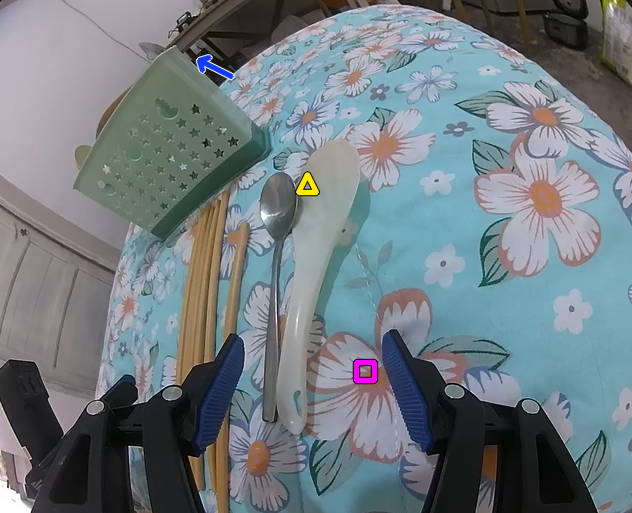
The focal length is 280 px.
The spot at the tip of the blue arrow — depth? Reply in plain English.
Depth: 136.8cm.
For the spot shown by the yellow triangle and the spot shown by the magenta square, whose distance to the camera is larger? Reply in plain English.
I'd go with the spot shown by the yellow triangle.
